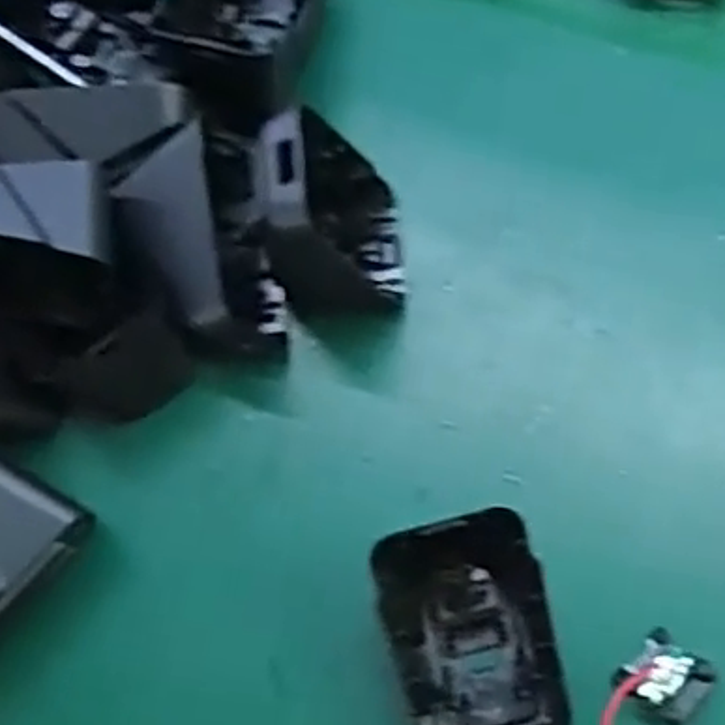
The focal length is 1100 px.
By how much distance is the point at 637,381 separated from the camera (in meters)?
0.334

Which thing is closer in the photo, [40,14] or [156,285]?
[156,285]

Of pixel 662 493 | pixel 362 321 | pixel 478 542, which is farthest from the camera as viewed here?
pixel 362 321

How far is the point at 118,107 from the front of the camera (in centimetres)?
35.4

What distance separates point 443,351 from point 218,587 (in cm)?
10.0

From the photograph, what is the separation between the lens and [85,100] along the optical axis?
0.357 meters

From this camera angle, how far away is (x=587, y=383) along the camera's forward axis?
337 mm

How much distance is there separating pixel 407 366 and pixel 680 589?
11.0 centimetres

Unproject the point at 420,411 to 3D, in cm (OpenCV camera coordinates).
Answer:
(1.9, 1.6, 34.7)

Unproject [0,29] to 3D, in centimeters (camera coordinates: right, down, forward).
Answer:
(-11.3, -10.6, 37.4)

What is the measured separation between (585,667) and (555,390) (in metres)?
0.085

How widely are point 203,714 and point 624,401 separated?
0.515ft

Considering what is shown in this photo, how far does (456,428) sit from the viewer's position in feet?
1.122

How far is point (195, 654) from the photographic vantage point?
0.334 meters

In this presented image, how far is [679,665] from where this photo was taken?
0.980 feet

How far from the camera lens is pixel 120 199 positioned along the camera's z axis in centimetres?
34.7

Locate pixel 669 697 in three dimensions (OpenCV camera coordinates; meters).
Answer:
(0.087, 0.095, 0.299)

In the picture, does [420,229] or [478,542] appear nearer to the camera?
[478,542]

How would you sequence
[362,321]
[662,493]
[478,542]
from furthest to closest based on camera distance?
[362,321], [662,493], [478,542]

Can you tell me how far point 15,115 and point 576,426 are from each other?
197 millimetres

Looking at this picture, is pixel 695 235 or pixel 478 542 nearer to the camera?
pixel 478 542

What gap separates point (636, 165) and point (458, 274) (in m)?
0.071

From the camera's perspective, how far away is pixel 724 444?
1.067 feet
